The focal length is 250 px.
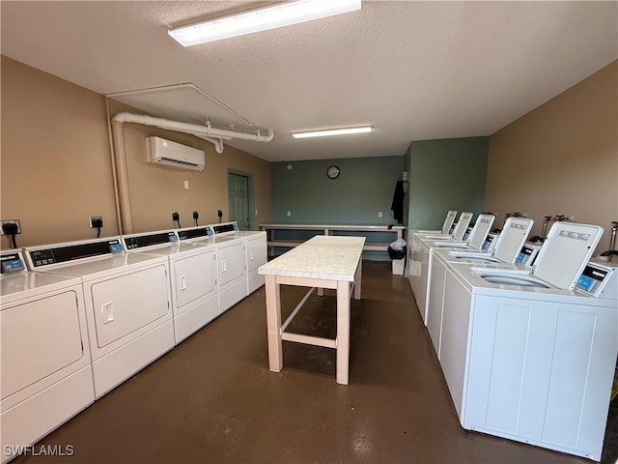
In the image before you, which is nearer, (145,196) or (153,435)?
(153,435)

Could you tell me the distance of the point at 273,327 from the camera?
6.85 ft

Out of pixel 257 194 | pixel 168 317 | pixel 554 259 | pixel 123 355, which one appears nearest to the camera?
pixel 554 259

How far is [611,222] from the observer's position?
5.93ft

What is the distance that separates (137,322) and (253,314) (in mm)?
1366

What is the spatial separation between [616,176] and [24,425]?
419 centimetres

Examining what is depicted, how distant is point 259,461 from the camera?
138 centimetres

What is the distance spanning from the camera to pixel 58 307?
1.54m

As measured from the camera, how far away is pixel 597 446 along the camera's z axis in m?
1.37

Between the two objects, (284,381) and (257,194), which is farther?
(257,194)

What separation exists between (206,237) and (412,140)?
12.3ft

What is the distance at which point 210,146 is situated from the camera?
4094 millimetres

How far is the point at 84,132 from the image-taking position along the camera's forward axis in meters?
2.35

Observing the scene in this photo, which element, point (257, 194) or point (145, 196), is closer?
point (145, 196)

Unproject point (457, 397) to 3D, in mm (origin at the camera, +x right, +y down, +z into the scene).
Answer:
(1008, 1126, 1683)

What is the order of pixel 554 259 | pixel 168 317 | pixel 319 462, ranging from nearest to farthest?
1. pixel 319 462
2. pixel 554 259
3. pixel 168 317

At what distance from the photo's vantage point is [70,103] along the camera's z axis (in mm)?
2227

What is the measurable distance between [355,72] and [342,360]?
2.34m

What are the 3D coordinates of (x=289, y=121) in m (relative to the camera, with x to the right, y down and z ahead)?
(-0.26, -1.48, 3.31)

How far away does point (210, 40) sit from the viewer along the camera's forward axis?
5.24ft

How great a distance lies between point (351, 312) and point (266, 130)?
9.54ft

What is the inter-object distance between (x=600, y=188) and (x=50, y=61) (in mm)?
4387

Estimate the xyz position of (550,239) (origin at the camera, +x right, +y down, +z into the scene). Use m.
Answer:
(1.71, 0.05, 1.75)
